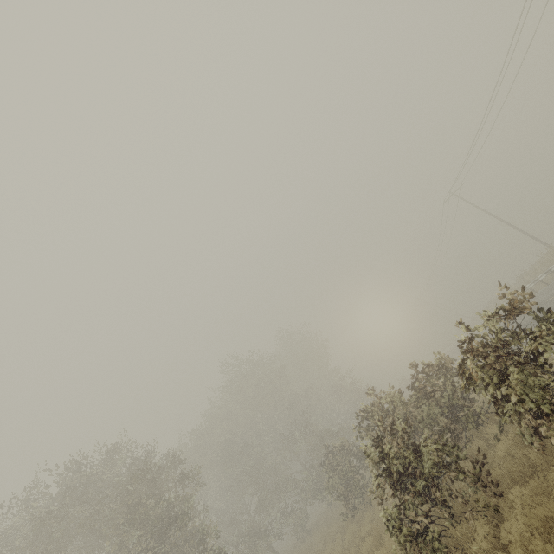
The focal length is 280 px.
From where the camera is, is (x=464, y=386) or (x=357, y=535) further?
(x=357, y=535)

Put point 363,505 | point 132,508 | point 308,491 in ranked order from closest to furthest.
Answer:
point 132,508, point 363,505, point 308,491

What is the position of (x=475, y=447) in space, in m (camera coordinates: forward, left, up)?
(8.73, -6.26, -5.36)

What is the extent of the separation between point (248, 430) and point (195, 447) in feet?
17.8

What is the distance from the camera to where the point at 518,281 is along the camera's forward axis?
2986cm

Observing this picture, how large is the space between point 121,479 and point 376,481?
13.8 meters

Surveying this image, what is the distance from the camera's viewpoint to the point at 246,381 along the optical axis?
98.2 ft

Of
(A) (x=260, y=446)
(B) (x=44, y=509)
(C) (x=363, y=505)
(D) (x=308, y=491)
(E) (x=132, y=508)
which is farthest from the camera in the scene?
(A) (x=260, y=446)

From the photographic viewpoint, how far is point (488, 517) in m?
6.02

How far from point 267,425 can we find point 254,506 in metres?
28.5

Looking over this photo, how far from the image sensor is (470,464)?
326 inches

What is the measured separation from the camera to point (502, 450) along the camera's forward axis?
7.25m

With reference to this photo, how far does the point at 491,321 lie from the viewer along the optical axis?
5.70 metres

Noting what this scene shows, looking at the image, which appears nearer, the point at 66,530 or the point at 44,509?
the point at 44,509

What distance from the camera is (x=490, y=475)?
6270mm

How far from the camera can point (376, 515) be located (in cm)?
1284

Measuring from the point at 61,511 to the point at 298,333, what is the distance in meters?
29.9

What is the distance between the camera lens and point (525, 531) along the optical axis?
474 cm

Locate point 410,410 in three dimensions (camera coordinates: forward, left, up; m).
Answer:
(10.84, -5.24, -5.24)

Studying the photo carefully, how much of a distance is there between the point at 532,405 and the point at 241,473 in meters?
26.3

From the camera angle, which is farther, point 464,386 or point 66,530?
point 66,530

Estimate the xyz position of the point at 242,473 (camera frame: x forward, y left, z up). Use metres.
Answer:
(24.52, 3.03, -17.35)
